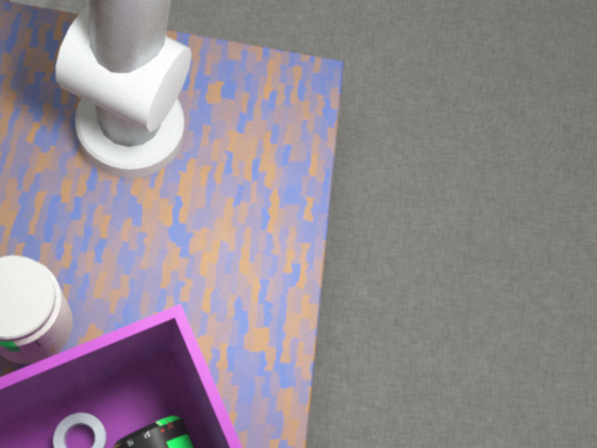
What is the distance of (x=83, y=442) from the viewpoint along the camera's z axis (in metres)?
0.810

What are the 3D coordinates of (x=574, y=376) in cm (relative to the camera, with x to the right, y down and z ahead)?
(63.5, 35.0, 177.8)

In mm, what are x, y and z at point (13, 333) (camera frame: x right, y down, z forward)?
(-268, 103, 716)

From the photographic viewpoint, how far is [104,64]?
75.5 centimetres

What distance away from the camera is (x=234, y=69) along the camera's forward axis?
99.5 centimetres

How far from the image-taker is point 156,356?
0.845 m

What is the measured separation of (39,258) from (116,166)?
136mm

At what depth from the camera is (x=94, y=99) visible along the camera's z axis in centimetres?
78.6

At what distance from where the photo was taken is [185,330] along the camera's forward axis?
2.297 ft

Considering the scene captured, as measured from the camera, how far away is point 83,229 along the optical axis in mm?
892

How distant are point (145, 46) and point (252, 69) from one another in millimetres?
282

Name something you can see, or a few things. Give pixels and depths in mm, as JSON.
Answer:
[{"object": "jar", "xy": [18, 309], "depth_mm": 724}]

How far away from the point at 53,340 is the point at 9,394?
0.334ft

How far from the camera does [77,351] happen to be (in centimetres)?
67.8
